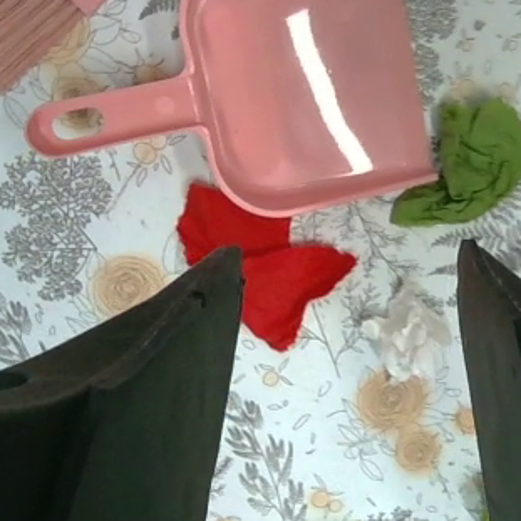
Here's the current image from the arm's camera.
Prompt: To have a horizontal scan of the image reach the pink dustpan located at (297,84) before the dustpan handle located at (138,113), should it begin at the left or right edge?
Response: right

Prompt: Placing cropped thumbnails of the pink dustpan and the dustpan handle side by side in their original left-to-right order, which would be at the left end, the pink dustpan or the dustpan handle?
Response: the dustpan handle

